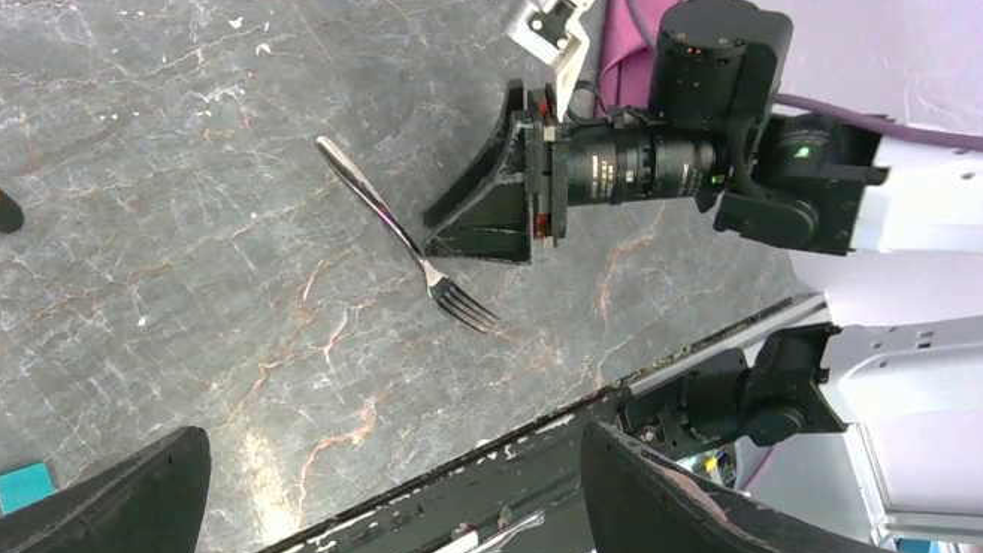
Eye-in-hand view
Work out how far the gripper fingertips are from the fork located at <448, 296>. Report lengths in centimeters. 37.1 cm in a straight line.
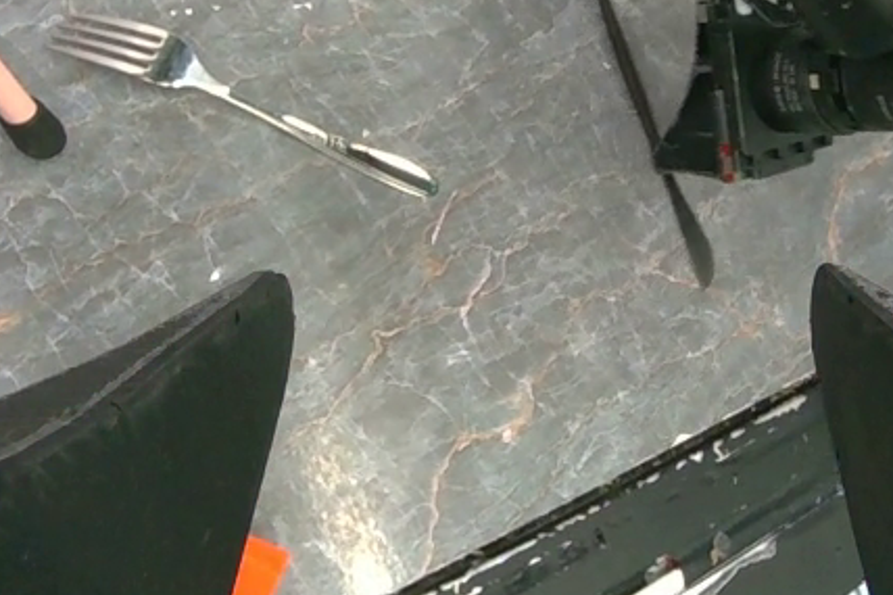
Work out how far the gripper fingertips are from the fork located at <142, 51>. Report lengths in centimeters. 33.1 cm in a straight line.
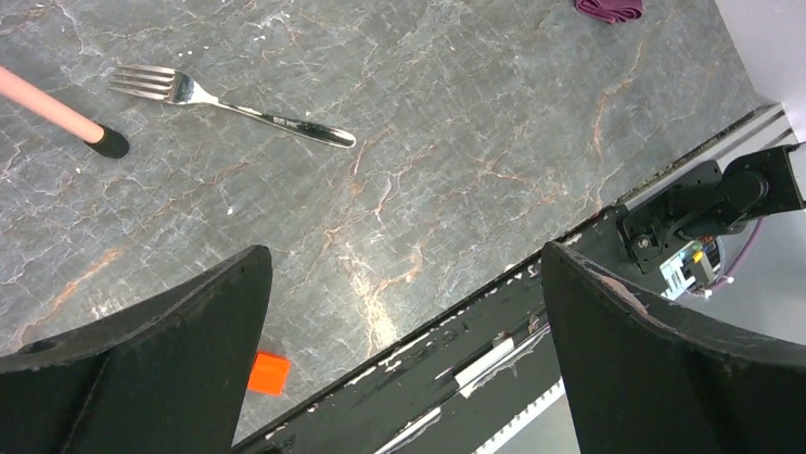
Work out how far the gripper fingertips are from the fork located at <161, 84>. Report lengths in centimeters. 29.2 cm in a straight line.
